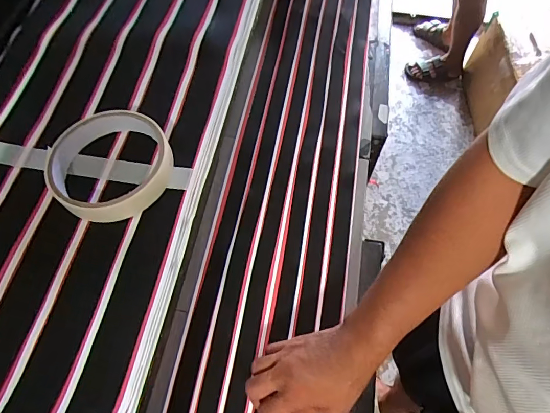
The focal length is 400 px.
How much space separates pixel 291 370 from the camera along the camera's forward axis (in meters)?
0.43

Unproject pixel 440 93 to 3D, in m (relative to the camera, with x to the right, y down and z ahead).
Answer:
(0.748, -0.511, 1.786)

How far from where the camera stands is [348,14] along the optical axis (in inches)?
34.25

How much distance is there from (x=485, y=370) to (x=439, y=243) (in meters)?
0.13

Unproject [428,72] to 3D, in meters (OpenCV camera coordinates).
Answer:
(0.703, -0.612, 1.811)

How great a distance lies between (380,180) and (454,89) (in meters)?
0.60

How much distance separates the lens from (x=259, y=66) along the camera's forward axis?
2.567 feet

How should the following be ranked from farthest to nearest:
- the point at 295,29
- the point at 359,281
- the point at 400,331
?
the point at 295,29, the point at 359,281, the point at 400,331

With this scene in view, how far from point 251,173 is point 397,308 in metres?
0.36

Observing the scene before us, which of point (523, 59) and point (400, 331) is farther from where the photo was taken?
point (523, 59)

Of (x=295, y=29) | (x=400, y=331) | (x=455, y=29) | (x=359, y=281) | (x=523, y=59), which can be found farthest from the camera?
(x=455, y=29)

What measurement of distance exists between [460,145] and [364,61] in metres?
1.06

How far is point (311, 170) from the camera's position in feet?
2.29

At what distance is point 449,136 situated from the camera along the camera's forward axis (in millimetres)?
1663

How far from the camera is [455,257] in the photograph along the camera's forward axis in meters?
0.36

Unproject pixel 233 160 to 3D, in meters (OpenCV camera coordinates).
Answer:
(-0.072, -0.079, 0.682)

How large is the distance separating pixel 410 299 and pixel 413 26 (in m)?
1.88

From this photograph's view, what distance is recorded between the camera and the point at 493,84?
1.50m

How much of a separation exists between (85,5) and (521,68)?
1.46m

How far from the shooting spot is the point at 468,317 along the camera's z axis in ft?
1.44

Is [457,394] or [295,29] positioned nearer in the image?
[457,394]

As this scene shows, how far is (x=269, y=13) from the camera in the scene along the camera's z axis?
87.0 centimetres
